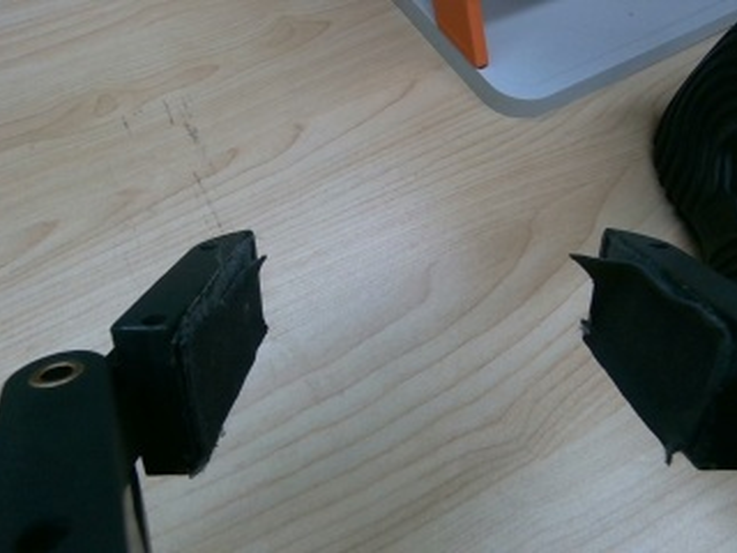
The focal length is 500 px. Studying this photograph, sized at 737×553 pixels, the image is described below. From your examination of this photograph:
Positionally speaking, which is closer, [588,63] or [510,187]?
[510,187]

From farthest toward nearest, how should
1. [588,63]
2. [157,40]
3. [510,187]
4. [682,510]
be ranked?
[157,40] > [588,63] > [510,187] > [682,510]

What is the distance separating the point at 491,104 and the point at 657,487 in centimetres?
18.2

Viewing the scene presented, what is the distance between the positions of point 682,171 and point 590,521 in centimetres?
14.9

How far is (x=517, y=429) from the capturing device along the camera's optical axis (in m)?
0.18

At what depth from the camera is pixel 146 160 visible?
0.24 meters

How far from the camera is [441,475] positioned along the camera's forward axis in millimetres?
172

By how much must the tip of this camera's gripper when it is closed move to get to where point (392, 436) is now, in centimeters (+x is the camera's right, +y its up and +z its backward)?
(-0.1, -6.2, -7.1)

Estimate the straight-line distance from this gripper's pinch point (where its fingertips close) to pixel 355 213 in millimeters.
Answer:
118

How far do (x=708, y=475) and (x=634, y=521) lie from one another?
33 mm

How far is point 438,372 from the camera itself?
0.19 m

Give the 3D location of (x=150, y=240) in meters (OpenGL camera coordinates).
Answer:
(-0.092, 0.015, -0.217)

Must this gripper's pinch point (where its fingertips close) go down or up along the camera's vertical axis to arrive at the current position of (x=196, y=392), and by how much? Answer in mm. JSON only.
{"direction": "down", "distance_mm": 22}

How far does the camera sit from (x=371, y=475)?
0.567ft

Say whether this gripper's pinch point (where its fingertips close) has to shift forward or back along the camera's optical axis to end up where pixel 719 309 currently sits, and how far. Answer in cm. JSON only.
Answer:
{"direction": "back", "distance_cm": 3.6}

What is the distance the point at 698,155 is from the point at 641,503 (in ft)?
0.46

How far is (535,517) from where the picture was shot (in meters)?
0.17

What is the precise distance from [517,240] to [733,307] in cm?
14.4

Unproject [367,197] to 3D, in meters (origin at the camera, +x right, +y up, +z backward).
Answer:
(0.000, 0.036, -0.225)

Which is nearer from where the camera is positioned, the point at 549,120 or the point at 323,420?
the point at 323,420

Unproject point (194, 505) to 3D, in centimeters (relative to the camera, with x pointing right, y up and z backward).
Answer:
(-5.8, -7.7, -17.0)

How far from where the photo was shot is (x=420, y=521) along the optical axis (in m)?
0.17

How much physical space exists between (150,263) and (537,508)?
0.18 metres

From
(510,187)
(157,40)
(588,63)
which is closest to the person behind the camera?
(510,187)

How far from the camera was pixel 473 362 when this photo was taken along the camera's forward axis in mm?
190

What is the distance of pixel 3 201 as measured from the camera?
227mm

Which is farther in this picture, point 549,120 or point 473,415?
point 549,120
